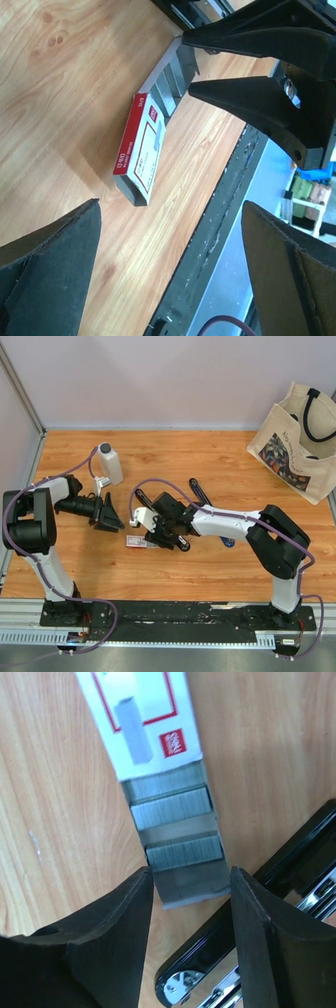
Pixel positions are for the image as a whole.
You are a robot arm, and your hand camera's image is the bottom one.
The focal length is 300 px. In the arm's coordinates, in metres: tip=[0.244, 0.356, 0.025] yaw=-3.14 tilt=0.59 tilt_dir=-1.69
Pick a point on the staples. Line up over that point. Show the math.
Staples: pixel (139, 714)
Where the gripper would land: (179, 874)
Gap right in the image ≈ -0.015 m
Gap up in the image ≈ 0.073 m
Image right, in the arm's axes = (cos(yaw), sin(yaw)) = (cos(-3.14), sin(-3.14)) = (-1.000, -0.002)
Image up, in the arm's axes = (-sin(yaw), cos(yaw)) = (0.002, -1.000)
Move = gap right · image right + gap up · image up = -0.015 · (-1.000, -0.002) + 0.073 · (0.002, -1.000) = (0.015, -0.073) m
Goal = tip + move = (0.244, 0.356) + (0.015, -0.073) = (0.259, 0.283) m
Distance to move = √(0.015² + (-0.073)²) = 0.075 m
Already lined up (within 0.02 m)? 0.075 ≥ 0.02, so no
